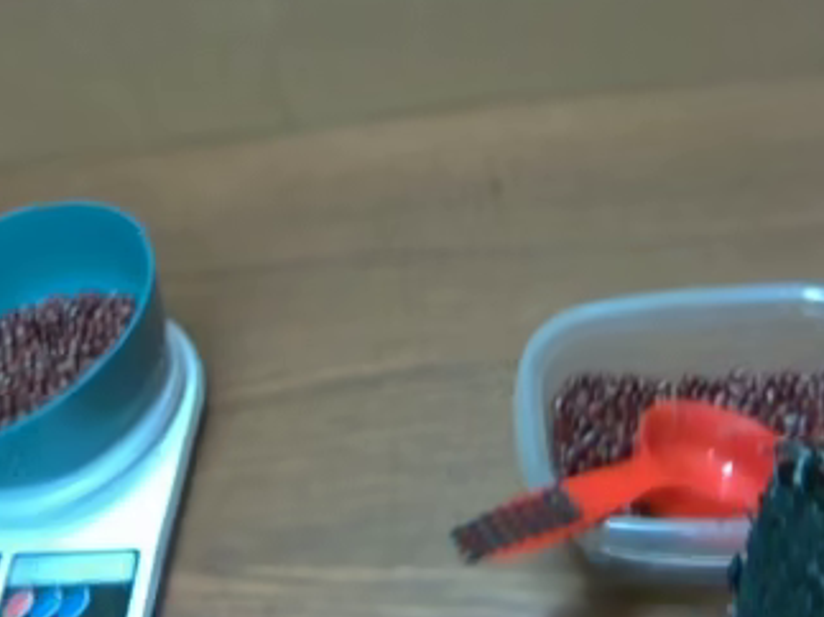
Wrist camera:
Measured only along the gripper's pointing direction, how far away from the fingertips is the scoop seen at [669, 465]?
Answer: 17.8 centimetres
I need the approach-axis distance from the fingertips to the tub seen at [542, 378].
Answer: 22.3 centimetres
Is the tub seen at [542, 378] sitting left or right of the fingertips?
Answer: Right
For alignment with the scoop seen at [669, 465], would you move the gripper left or right?
Answer: Right
